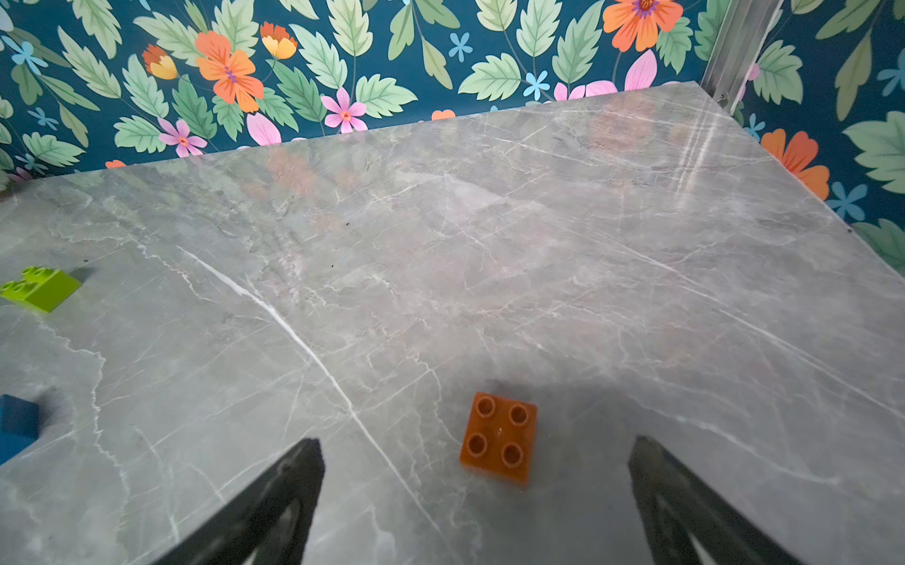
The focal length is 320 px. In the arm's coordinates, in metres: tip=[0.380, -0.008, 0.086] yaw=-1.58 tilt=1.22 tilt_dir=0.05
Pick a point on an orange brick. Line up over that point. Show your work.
Orange brick: pixel (497, 446)
Where the gripper would land: (492, 504)
Gap right in the picture ≈ 0.005 m
Gap up in the picture ≈ 0.018 m
Picture right, in the arm's axes = (cos(yaw), sin(yaw)) = (cos(-1.58), sin(-1.58)) = (-0.009, -1.000)
Picture up, in the arm's axes = (-sin(yaw), cos(yaw)) = (1.000, -0.009)
Move = gap right × picture right + gap up × picture up = 0.005 × (-0.009, -1.000) + 0.018 × (1.000, -0.009) = (0.018, -0.005) m
New position = tip + move = (0.380, -0.008) + (0.018, -0.005) = (0.398, -0.013) m
Length of the move = √(0.018² + (-0.005)²) = 0.019 m
Lined up already (within 0.02 m)? 0.019 < 0.02, so yes
